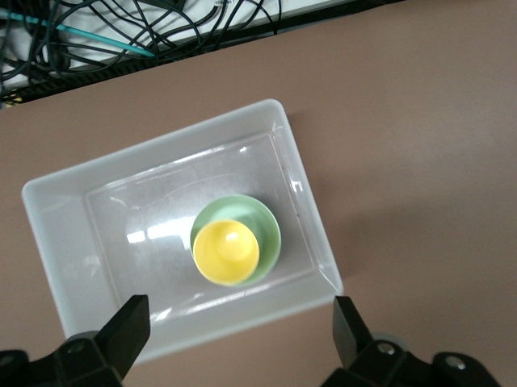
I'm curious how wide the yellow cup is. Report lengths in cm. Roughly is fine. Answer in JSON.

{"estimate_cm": 8}

